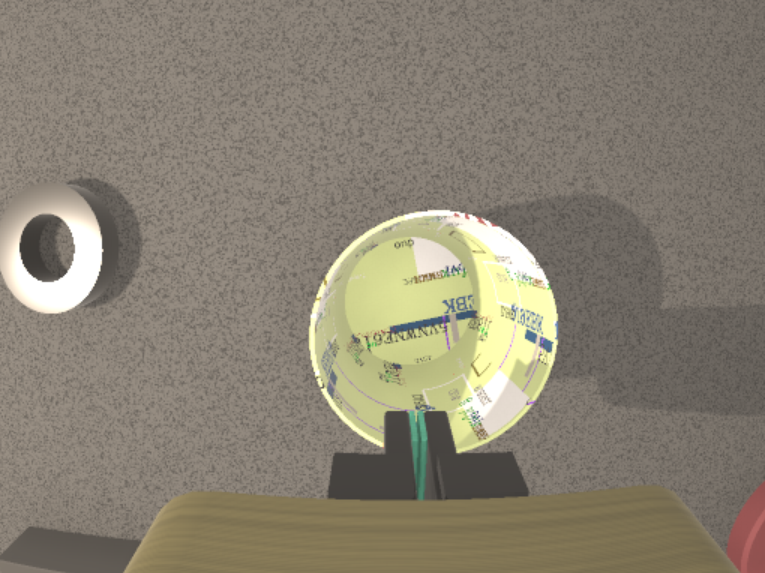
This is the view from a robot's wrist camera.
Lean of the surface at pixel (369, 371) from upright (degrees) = 9
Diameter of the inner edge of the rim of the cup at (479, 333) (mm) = 74
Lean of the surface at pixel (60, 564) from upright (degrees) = 2
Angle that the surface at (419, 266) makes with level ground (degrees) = 0
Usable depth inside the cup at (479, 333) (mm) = 81
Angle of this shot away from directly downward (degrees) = 7
